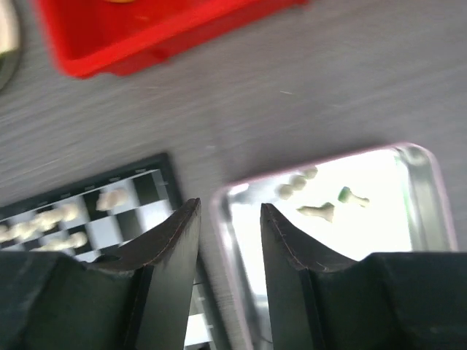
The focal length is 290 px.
- Suppose you trimmed away the right half of the picture. Would most of the tray at (401, 214) remain?
= no
- Would turning the camera right swing it toward or away from the tray at (401, 214)?
= toward
